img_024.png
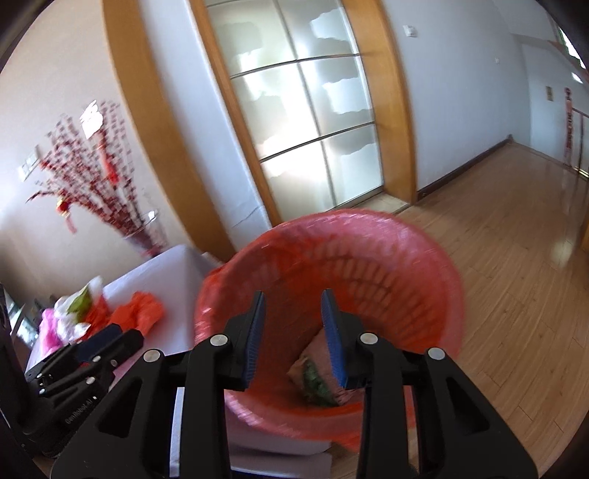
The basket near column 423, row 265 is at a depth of 236 millimeters.
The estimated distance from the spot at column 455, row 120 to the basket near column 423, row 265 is 1874 millimeters.
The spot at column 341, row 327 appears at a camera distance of 87 millimeters.
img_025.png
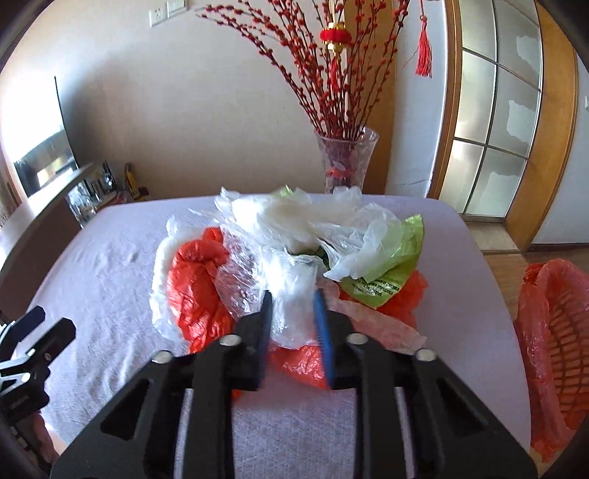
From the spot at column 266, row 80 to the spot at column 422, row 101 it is 545 millimeters.
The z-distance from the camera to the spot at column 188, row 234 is 199 millimeters.
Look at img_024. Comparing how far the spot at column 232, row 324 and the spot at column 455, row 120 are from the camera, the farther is the spot at column 455, row 120.
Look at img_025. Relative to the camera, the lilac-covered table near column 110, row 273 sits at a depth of 234 millimeters.
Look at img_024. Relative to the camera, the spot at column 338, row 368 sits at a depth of 72 millimeters.
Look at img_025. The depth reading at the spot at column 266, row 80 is 621 millimeters.
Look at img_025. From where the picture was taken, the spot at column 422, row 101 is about 594 millimeters away.
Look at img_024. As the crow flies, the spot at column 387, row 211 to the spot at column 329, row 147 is 600 millimeters.
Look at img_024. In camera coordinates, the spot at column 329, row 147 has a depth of 1364 millimeters.
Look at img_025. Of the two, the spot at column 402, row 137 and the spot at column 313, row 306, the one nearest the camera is the spot at column 313, row 306.
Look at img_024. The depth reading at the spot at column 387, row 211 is 1504 millimeters.
